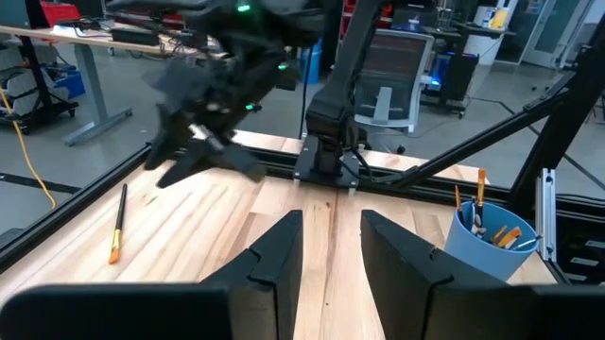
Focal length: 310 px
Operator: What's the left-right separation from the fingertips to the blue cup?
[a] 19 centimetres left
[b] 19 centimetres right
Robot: [b] 19 centimetres right
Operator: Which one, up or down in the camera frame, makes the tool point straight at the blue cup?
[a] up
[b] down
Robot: [b] down
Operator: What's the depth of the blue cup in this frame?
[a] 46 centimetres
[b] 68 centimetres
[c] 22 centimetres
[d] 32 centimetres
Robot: [d] 32 centimetres
